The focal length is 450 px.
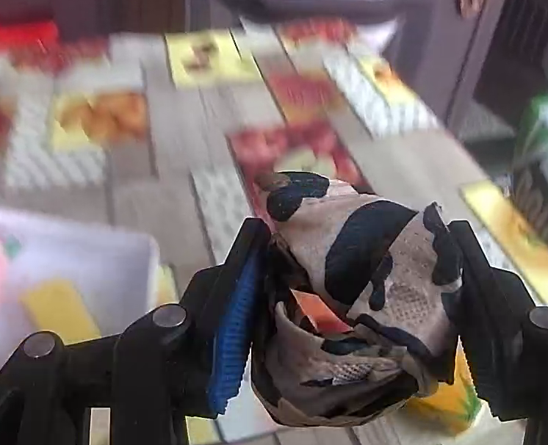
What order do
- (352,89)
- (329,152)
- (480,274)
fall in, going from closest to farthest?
(480,274), (329,152), (352,89)

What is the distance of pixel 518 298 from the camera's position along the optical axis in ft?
0.267

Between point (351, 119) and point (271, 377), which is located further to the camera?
point (351, 119)

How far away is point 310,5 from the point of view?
0.874 metres

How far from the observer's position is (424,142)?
0.495 meters

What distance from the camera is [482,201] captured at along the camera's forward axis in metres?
0.437

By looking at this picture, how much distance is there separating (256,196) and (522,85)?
1.763 metres

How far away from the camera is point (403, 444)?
288 mm

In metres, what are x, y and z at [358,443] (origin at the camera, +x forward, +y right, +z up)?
(0.289, 0.052, -0.159)

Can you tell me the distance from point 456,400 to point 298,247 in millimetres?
246

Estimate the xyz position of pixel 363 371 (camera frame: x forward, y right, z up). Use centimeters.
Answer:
(9.0, 1.7, -3.2)

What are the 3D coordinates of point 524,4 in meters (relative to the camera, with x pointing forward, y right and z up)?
(1.510, 1.040, 0.887)

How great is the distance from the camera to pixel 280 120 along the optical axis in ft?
1.702

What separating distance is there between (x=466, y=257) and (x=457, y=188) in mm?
385

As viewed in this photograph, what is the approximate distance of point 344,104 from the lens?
537mm

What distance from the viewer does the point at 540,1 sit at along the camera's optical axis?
143.9cm

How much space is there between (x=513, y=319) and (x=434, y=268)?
0.077 feet

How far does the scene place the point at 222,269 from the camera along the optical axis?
0.100 metres

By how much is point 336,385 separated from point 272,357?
0.62 inches

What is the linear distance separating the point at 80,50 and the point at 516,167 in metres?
0.716

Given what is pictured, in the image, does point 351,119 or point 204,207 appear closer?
point 204,207

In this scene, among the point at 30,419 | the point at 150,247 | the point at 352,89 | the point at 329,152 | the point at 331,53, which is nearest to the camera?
the point at 30,419

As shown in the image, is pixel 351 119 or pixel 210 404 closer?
pixel 210 404
